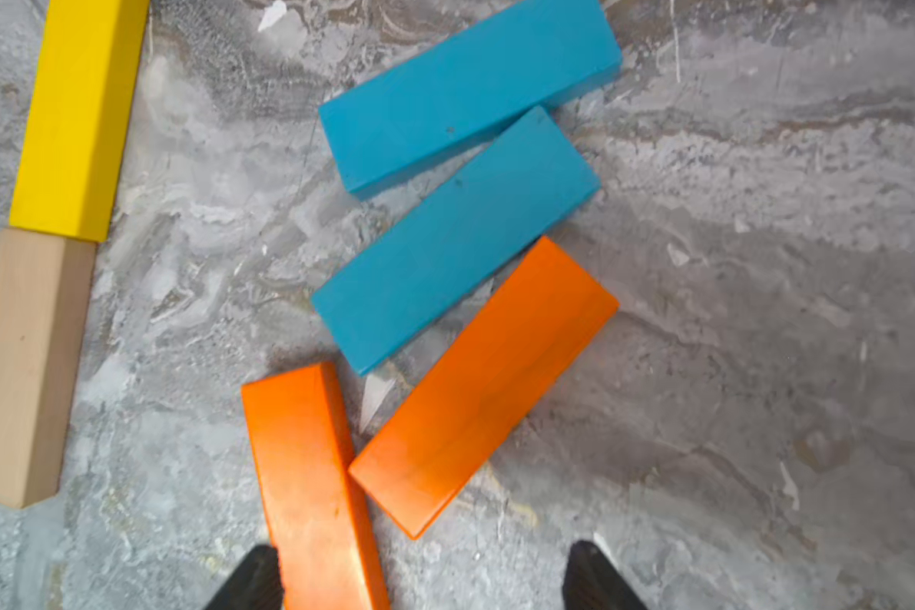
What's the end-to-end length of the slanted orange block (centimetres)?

Maybe 9 centimeters.

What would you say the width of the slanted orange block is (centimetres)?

3 centimeters

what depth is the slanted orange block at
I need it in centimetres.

It's about 15 centimeters away.

